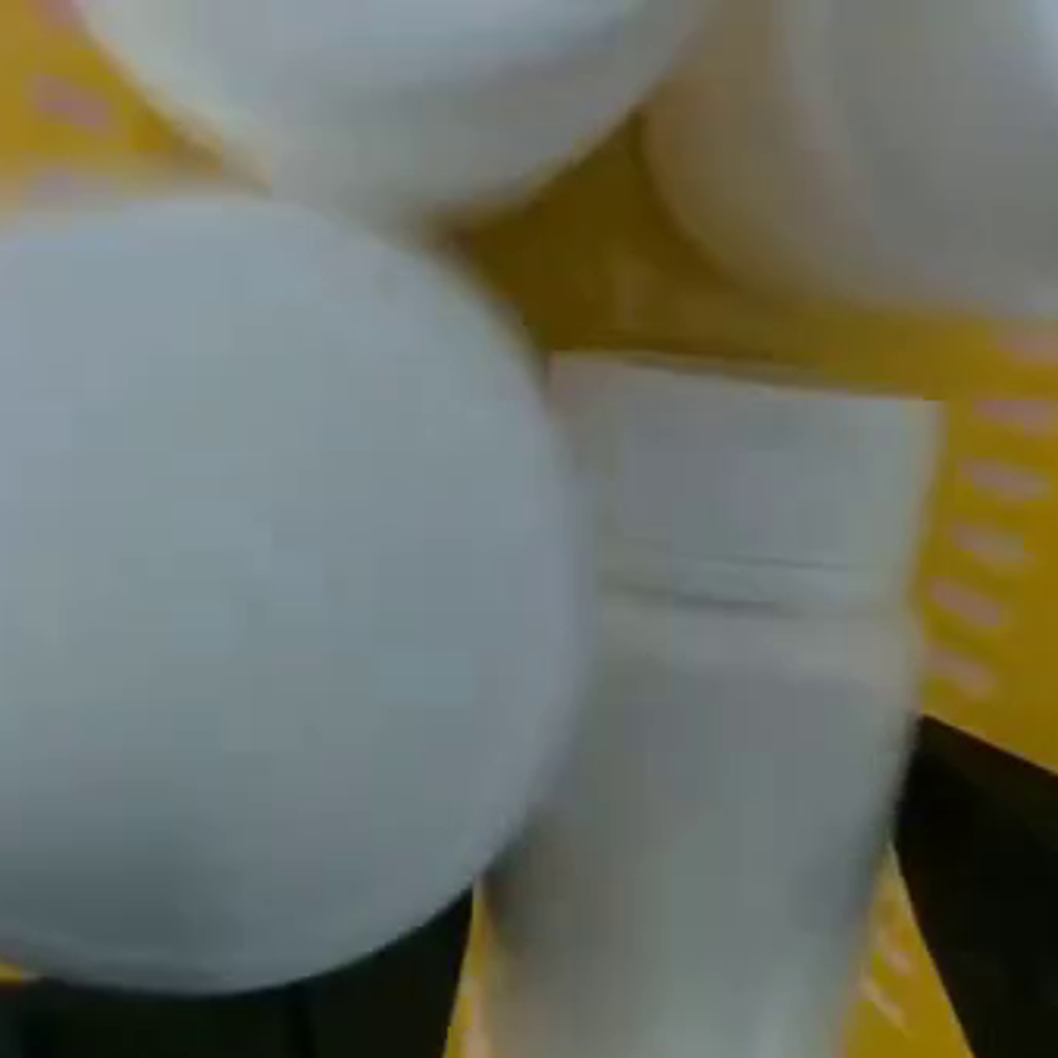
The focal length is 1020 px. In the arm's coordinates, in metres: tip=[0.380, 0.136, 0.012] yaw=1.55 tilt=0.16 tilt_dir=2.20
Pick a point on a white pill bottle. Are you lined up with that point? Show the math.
White pill bottle: at (687, 874)
Going straight down, the gripper lands at: (675, 751)
Offset right in the picture ≈ -0.004 m
Offset up in the picture ≈ 0.001 m
Picture right, in the arm's axes = (cos(yaw), sin(yaw)) = (cos(1.55), sin(1.55)) = (0.021, 1.000)
Picture up, in the arm's axes = (-sin(yaw), cos(yaw)) = (-1.000, 0.021)
Move = offset right · picture right + offset up · picture up = -0.004 · (0.021, 1.000) + 0.001 · (-1.000, 0.021) = (-0.001, -0.004) m
Goal = tip + move = (0.380, 0.136) + (-0.001, -0.004) = (0.379, 0.132) m
Length of the move = √((-0.001)² + (-0.004)²) = 0.004 m
Lined up (within 0.02 m)? 0.004 < 0.02, so yes
